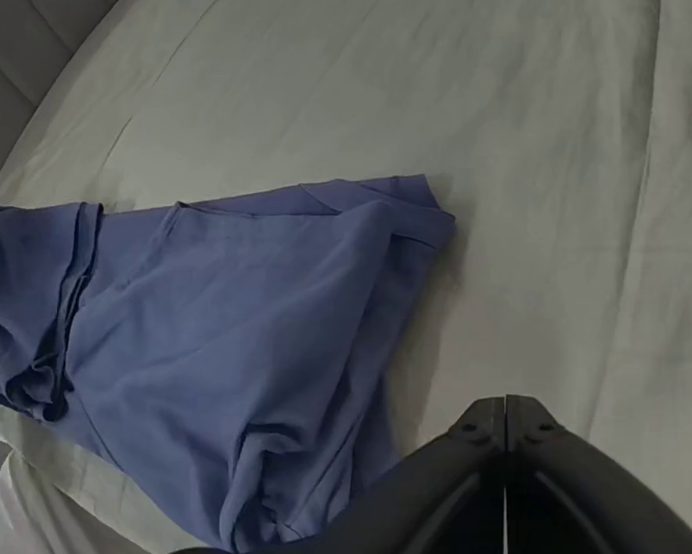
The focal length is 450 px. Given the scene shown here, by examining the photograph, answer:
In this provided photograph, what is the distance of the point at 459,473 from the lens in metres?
0.07

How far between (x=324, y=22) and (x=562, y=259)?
289 millimetres

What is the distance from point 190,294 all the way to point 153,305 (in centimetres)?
3.7

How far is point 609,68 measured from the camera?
0.20 metres

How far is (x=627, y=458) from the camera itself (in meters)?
0.13

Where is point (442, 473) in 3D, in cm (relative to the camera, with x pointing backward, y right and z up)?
(-7.6, 1.5, -3.6)

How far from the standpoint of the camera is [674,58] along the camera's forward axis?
0.17 m

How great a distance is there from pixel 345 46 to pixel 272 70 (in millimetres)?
68

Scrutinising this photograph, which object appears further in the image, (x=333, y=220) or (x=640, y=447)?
(x=333, y=220)

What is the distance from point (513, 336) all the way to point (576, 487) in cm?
11.3

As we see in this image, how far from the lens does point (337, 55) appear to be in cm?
30.8

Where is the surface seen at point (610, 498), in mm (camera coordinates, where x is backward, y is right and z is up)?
(-59, 40, -39)

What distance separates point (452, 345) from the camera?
184 mm

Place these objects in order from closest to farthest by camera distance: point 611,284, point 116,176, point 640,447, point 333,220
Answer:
1. point 640,447
2. point 611,284
3. point 333,220
4. point 116,176

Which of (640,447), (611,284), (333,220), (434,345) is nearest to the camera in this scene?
(640,447)

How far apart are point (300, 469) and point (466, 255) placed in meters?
0.12

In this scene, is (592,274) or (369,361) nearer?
(592,274)

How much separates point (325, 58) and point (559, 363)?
271mm

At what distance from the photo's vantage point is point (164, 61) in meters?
0.46

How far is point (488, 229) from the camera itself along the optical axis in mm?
196

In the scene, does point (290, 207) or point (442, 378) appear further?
point (290, 207)

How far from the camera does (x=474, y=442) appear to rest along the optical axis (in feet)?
0.27

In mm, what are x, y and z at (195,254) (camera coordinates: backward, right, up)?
(-277, -96, 12)
